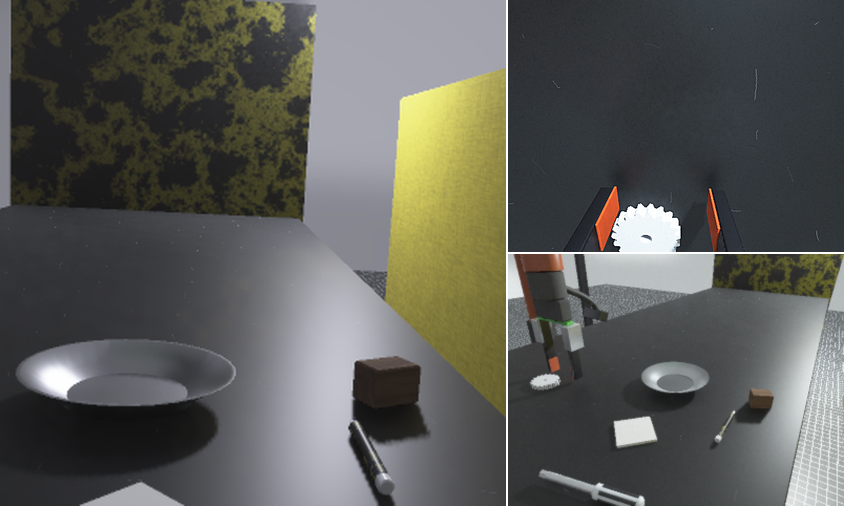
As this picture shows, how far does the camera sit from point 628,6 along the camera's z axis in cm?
9.3

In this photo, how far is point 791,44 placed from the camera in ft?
0.321

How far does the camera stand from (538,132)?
121 millimetres

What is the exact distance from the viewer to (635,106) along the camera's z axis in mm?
113

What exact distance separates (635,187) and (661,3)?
12.2 centimetres

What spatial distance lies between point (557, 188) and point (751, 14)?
0.578 ft

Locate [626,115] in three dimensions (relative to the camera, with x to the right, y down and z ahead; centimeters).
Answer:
(-3.2, -0.7, 11.5)

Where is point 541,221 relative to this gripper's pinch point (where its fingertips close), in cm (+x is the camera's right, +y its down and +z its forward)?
(-10.5, 3.0, 2.4)

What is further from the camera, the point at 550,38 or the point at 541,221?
the point at 541,221

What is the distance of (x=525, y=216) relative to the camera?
0.149 meters

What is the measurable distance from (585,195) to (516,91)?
0.086 metres

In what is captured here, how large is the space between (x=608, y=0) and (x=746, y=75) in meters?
0.086

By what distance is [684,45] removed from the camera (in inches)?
3.91

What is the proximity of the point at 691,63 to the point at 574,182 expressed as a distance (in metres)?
0.122

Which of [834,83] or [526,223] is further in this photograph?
[526,223]

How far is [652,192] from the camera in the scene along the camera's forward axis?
0.450ft

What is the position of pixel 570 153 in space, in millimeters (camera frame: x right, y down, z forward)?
(-75, 20, 126)

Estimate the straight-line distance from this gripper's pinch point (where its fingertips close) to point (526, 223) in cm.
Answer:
12.5

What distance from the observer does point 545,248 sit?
16.3 cm

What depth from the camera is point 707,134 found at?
119 millimetres

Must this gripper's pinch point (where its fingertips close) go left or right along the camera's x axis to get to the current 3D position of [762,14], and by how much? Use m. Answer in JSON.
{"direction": "right", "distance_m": 0.055}

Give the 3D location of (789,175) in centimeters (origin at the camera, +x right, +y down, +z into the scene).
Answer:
(8.3, 3.6, 12.9)

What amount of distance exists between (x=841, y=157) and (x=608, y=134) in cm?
16.2

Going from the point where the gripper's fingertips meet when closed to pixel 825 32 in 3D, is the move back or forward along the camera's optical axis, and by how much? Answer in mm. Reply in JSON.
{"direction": "back", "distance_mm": 32}
